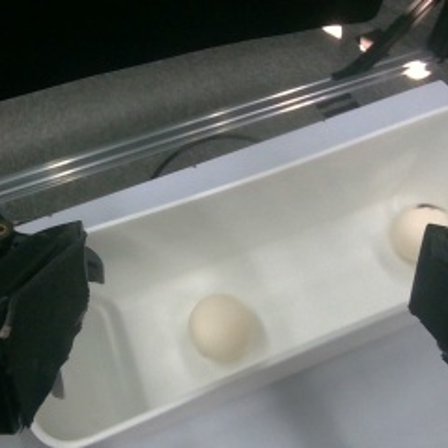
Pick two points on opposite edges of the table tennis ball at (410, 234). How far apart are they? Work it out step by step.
Physical size: about 4.2 cm
Endpoints: (395, 250), (436, 207)
Size in pixels = sqrt((436 - 395)^2 + (250 - 207)^2) = 59 px
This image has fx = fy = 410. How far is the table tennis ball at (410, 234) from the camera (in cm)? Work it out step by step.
Depth = focal length * physical size / size in pixels = 410 * 4.2 / 59 = 29.2 cm
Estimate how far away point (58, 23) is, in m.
1.03
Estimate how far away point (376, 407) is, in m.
0.25
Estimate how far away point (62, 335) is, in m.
0.08
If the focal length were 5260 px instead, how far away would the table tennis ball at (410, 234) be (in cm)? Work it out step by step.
Depth = focal length * physical size / size in pixels = 5260 * 4.2 / 59 = 374.4 cm
